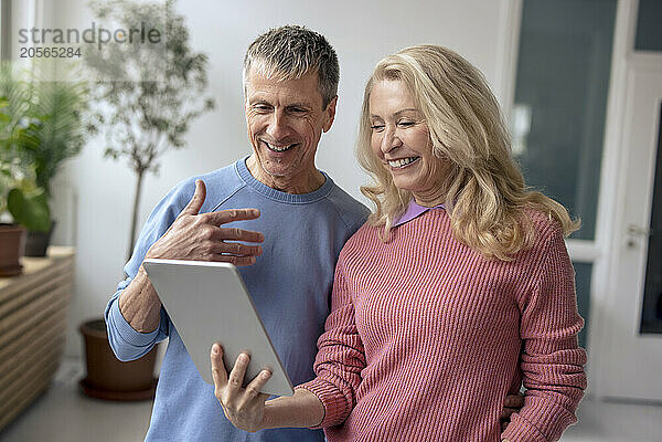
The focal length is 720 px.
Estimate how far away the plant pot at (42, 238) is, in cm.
378.5
